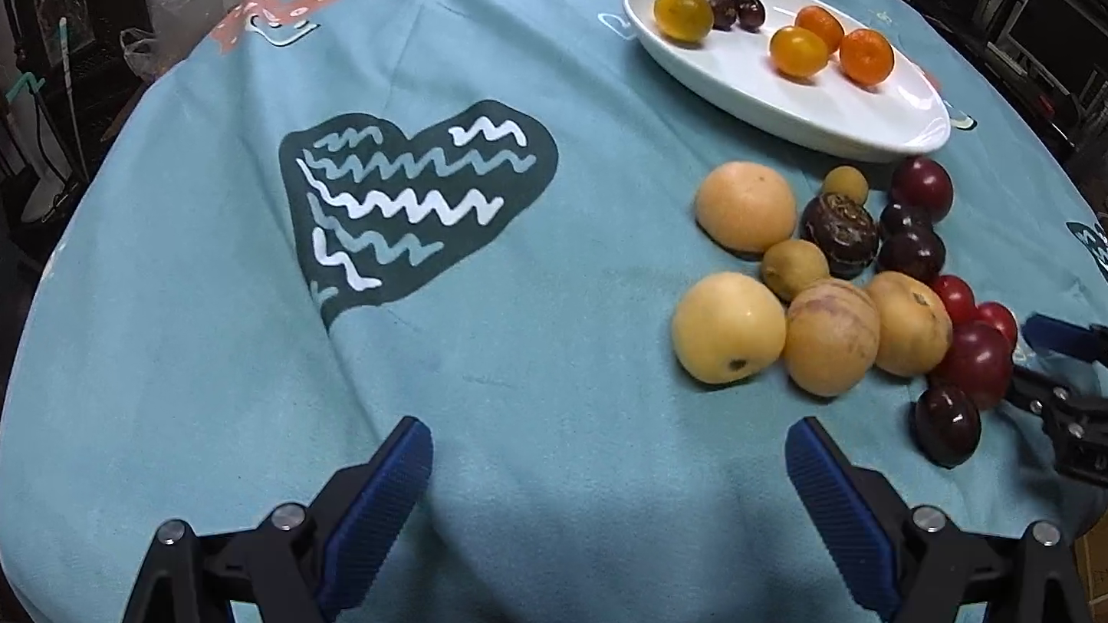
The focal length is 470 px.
open gripper how much for the pale tan fruit at (728, 326)? Answer in m.
0.039m.
Can you estimate how far the pale tan fruit at (728, 326) is from the white plate at (792, 115)? Answer in m.
0.129m.
between the white plate at (792, 115) and the pale tan fruit at (728, 326) which is further from camera
The white plate.
